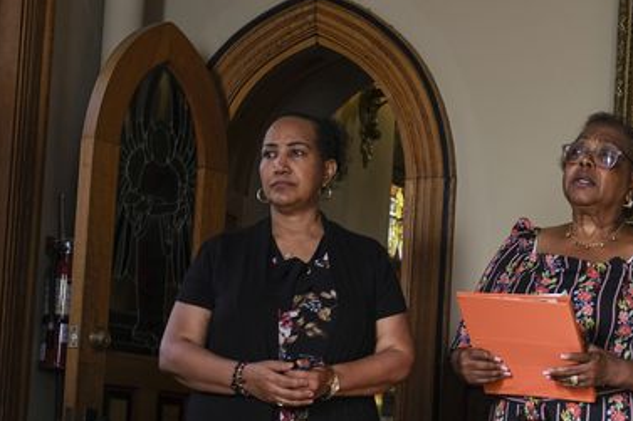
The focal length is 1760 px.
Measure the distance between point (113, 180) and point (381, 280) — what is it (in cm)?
118

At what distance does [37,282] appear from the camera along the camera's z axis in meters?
5.37

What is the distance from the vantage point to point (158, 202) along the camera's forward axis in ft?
17.9

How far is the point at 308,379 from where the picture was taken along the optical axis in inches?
154

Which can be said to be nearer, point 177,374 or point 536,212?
point 177,374

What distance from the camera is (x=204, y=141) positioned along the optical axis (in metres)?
5.61

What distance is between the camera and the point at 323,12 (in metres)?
5.81

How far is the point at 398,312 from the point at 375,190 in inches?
159

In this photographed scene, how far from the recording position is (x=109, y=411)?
519cm

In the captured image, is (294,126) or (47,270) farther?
(47,270)

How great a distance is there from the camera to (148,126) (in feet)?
17.7

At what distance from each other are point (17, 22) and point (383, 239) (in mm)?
3700

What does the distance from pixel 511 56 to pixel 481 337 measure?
1617 mm

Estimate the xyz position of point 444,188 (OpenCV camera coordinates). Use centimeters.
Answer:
(40, -7, 554)

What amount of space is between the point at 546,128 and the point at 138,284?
4.42 ft

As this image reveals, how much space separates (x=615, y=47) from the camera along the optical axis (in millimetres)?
5404

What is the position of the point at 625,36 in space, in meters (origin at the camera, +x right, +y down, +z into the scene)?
(0.94, -0.53, 5.35)

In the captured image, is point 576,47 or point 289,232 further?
point 576,47

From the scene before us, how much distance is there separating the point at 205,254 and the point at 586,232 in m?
0.95

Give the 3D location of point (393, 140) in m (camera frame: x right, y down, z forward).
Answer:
(0.37, -0.34, 8.45)

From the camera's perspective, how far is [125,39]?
5353 mm
